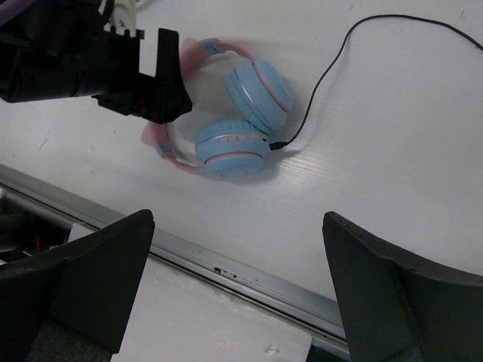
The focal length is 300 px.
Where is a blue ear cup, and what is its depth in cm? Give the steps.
Position in the image: (232, 148)
Edge pixels: (195, 148), (269, 148)
Span in the image = 269 − 195 = 74 px
Actual span ≈ 8.4 cm
Depth = focal length × actual span ÷ span in the image = 300 × 8.4 ÷ 74 = 34.1 cm
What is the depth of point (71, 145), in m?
0.511
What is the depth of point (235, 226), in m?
0.387
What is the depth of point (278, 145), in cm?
34.6
